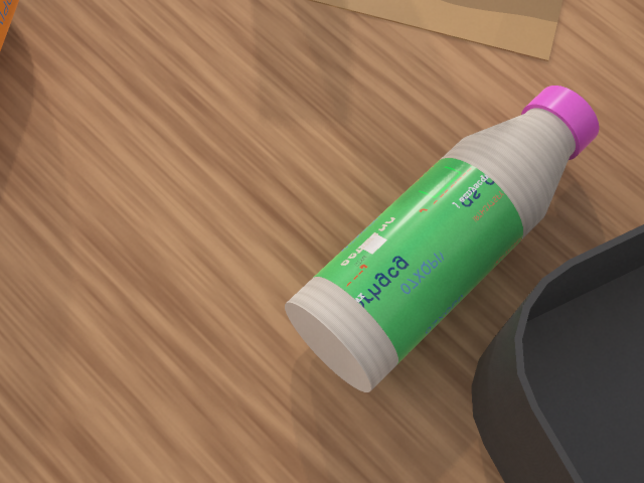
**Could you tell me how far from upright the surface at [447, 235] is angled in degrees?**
79 degrees

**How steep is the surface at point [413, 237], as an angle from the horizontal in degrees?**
9 degrees

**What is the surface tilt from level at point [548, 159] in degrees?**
37 degrees

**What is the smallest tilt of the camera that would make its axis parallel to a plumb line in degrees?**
22 degrees

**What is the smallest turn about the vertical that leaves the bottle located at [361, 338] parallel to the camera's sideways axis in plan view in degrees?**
45 degrees

